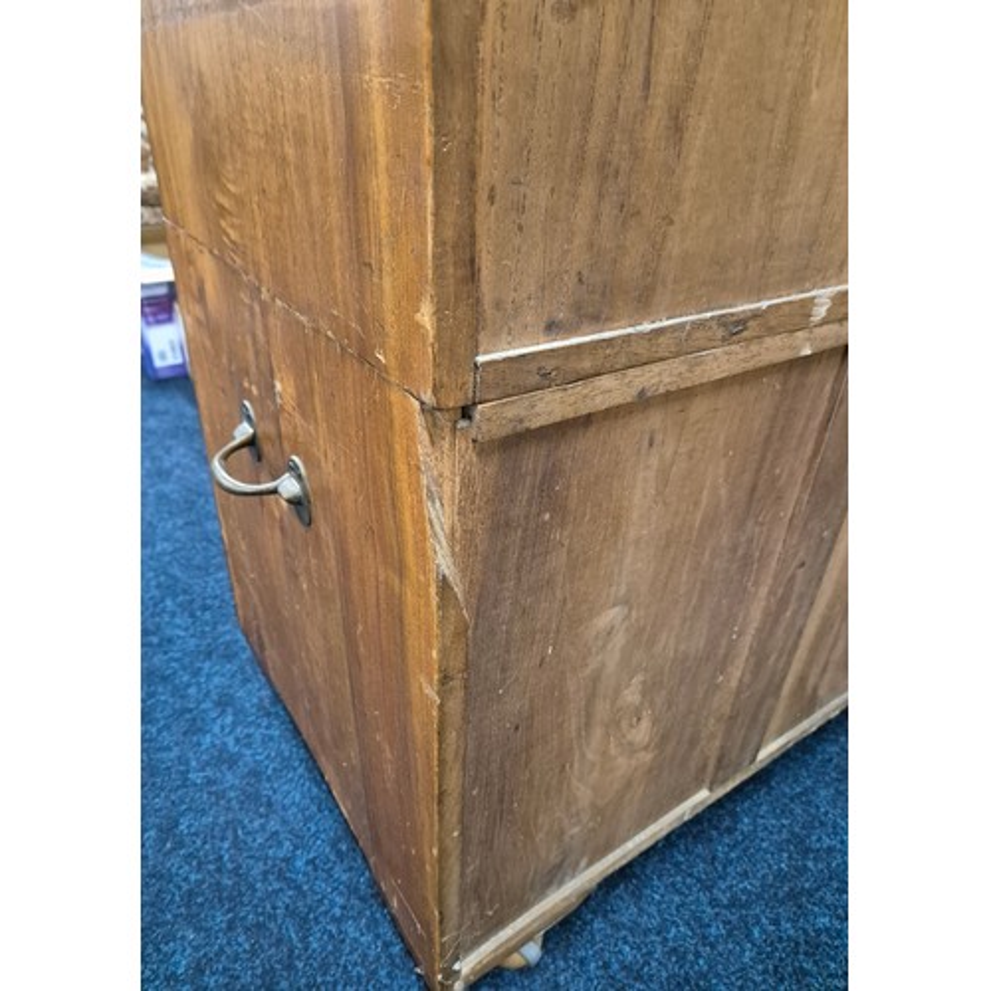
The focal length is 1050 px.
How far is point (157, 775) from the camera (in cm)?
102.0
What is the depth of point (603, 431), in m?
0.601
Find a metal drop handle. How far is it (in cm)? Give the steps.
Position in the image: (278, 486)
Edges: (228, 442), (310, 512)
Span in the image = √((310 - 228)² + (512 - 442)²) = 108 px
Real span ≈ 7.4 cm
Depth = focal length × real span / span in the image = 1050 × 7.4 / 108 = 71.9 cm
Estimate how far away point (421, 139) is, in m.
0.482
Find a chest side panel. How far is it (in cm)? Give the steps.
Position in the image: (331, 571)
Edges: (177, 232), (433, 964)
Span in the image = √((433 - 177)² + (964 - 232)²) = 775 px
Real span ≈ 54.3 cm
Depth = focal length × real span / span in the image = 1050 × 54.3 / 775 = 73.6 cm
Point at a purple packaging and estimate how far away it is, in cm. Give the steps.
Position in the image: (161, 322)
Edges: (153, 256), (167, 377)
Span in the image = √((167 - 153)² + (377 - 256)²) = 122 px
Real span ≈ 20.7 cm
Depth = focal length × real span / span in the image = 1050 × 20.7 / 122 = 178.2 cm
